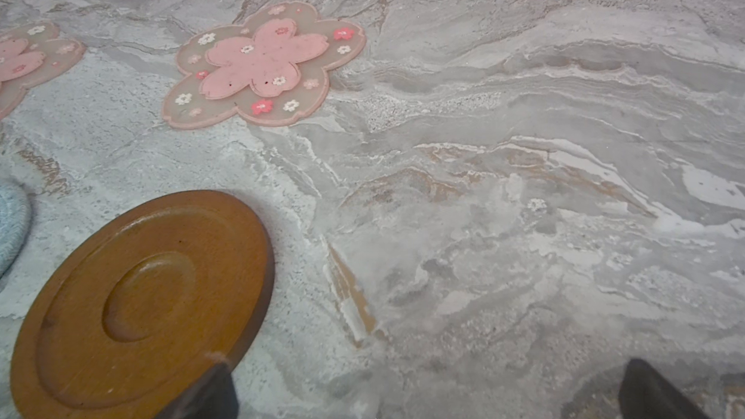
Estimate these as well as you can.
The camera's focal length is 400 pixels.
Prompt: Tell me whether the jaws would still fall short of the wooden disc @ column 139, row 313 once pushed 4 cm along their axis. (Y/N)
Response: Y

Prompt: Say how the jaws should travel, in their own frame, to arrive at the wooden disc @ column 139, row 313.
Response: It's 13.0 cm to the left, 5.9 cm down and 7.6 cm forward in the gripper's frame.

